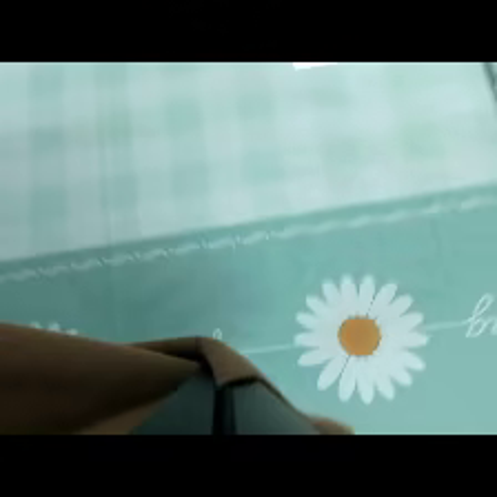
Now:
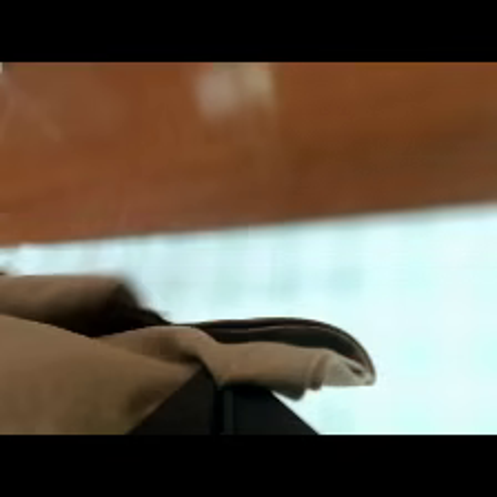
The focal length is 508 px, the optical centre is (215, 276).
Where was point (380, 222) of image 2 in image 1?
out of view
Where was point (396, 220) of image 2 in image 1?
out of view
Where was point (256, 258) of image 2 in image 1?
out of view
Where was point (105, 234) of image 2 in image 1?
out of view
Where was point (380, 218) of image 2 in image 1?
out of view
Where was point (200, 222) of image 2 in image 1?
out of view
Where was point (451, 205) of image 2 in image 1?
out of view
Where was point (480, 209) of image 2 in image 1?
out of view
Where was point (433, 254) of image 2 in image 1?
out of view
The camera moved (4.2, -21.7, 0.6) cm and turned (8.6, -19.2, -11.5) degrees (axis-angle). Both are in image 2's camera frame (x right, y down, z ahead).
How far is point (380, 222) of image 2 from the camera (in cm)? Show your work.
Match in image 1: out of view, so can't triangulate
Estimated depth ≈ 60.3 cm
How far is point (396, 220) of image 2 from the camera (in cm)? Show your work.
Match in image 1: out of view, so can't triangulate
Estimated depth ≈ 59.7 cm
